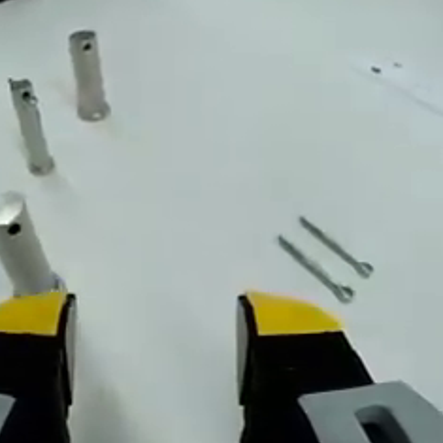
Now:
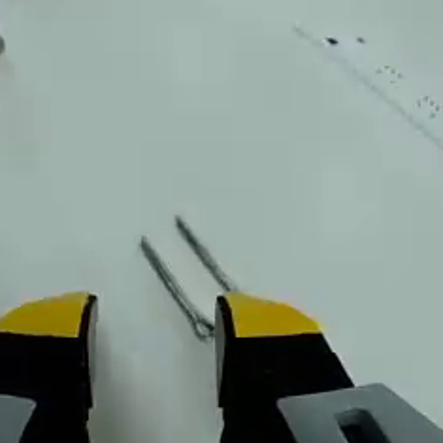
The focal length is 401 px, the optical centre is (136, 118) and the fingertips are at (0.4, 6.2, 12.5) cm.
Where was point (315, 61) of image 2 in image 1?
[369, 87]
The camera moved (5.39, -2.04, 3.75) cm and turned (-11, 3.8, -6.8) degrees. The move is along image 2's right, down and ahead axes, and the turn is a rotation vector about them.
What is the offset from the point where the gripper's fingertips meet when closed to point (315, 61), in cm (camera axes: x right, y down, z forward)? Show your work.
Same point in image 1: (369, 87)
Lens distortion: too large to triangulate
Depth by eye ~ 27.2 cm
Right of the camera ~ 13.2 cm
Down from the camera ~ -4.2 cm
From the fingertips = (right, down, depth) - fingertips = (13.2, -4.2, 27.2) - (0.4, 6.2, 12.5) = (12.8, -10.4, 14.7) cm
Between the fingers? no
